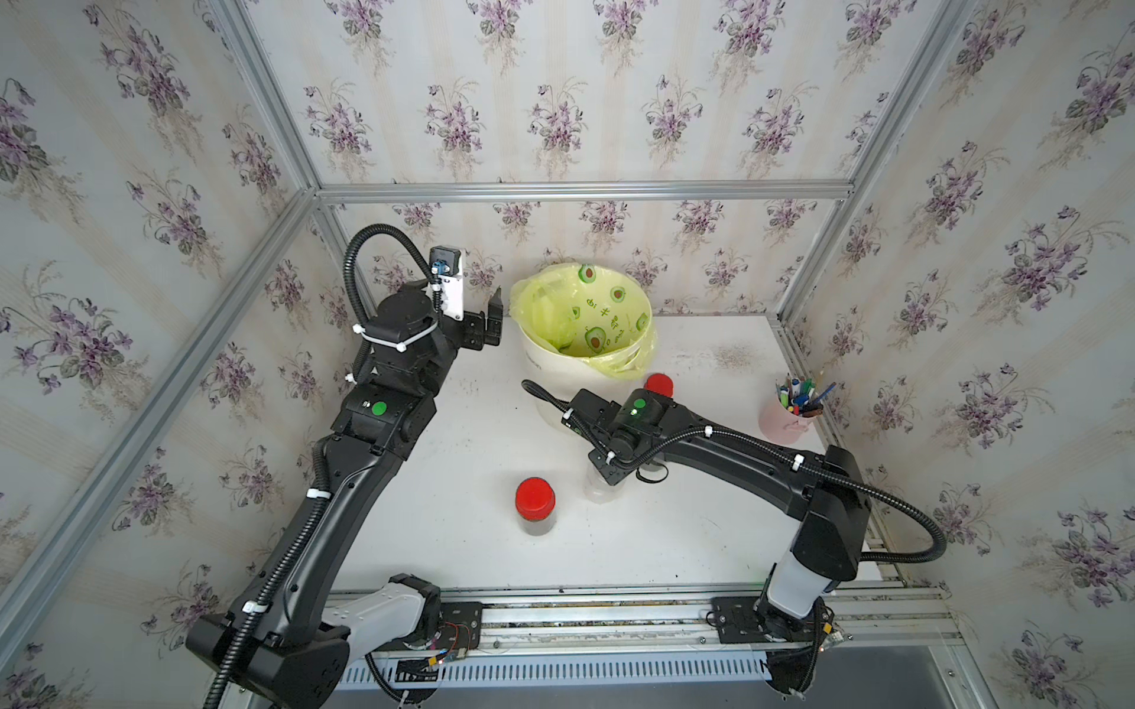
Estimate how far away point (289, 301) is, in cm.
90.3
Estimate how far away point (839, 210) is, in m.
1.01
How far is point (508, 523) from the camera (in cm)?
85.9
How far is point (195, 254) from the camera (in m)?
0.68
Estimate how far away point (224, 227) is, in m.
0.72
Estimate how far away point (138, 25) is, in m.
0.58
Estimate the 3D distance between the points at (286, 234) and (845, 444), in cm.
130.3
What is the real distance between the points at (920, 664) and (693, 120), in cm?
107.4
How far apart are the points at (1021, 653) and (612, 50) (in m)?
1.19
